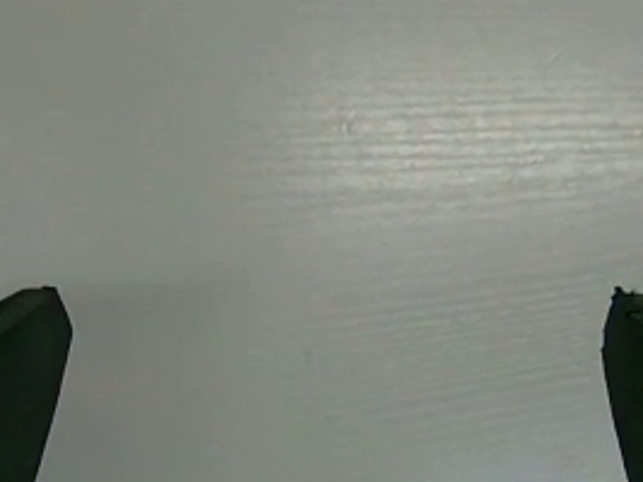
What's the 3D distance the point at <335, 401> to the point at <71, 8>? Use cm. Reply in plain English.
distance from the point at <335, 401> to the point at <71, 8> is roughly 15.9 centimeters
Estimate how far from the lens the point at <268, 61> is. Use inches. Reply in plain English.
The distance between the lens and the point at <268, 61> is 12.6 inches.
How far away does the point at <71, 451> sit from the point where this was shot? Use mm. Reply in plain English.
The estimated depth of the point at <71, 451> from the camera is 314 millimeters.
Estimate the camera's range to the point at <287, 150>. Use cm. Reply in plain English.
The camera is separated from the point at <287, 150> by 32.3 centimeters.
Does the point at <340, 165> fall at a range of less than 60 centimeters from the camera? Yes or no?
yes
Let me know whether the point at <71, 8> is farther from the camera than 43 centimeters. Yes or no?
no
